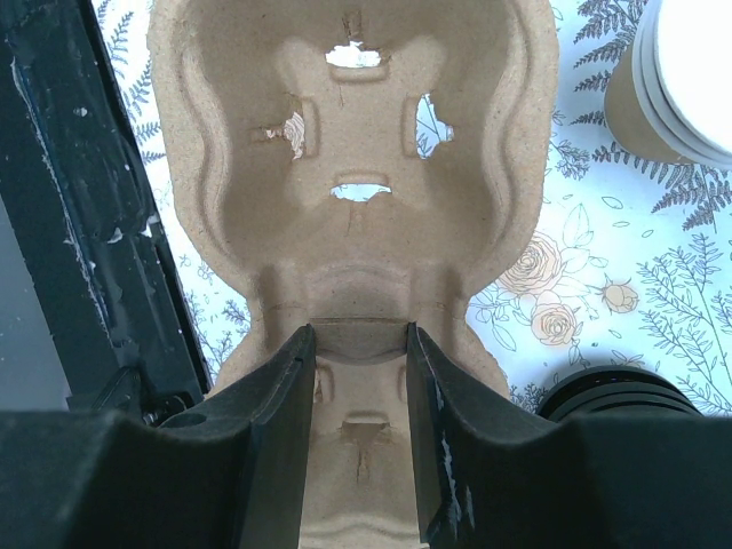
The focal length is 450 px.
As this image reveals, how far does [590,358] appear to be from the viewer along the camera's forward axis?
270 millimetres

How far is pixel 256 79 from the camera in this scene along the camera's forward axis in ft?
0.449

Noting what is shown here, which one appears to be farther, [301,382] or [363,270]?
[363,270]

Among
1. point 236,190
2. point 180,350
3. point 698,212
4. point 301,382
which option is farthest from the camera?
point 180,350

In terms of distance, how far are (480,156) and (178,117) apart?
3.23 inches

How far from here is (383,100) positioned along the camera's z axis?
15.2cm

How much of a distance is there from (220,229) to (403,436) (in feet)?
0.395

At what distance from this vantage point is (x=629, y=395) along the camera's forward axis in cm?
22.1

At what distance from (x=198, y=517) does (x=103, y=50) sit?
1.191 ft

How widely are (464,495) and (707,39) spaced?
0.158m

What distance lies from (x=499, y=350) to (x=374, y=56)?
0.197 meters

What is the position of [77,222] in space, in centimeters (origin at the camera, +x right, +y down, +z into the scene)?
(-22.1, -4.4, 34.0)

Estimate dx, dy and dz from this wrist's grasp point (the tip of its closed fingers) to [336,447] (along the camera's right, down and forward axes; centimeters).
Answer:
(-1.1, 5.3, 4.3)

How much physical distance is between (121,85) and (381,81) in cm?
24.7

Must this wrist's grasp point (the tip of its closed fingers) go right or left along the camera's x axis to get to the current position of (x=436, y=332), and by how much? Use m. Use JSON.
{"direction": "right", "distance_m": 0.024}

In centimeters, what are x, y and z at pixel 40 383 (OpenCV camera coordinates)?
(-27.3, 8.7, 37.2)

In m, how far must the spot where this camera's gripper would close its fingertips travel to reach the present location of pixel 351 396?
0.048

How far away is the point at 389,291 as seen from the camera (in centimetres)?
13.9

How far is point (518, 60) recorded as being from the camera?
0.111 m

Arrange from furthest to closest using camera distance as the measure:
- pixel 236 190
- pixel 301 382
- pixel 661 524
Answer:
pixel 236 190, pixel 301 382, pixel 661 524

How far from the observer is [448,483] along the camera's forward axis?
7.3cm

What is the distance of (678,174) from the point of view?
0.245 meters

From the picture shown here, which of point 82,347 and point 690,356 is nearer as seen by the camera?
point 690,356

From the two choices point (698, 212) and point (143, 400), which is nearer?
point (698, 212)

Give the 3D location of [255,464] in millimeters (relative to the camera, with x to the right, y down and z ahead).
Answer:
(-16, 27, 66)

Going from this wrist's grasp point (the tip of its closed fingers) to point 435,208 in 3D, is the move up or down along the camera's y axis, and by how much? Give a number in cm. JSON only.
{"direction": "up", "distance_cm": 4.3}

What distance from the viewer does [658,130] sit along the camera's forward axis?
0.164 m
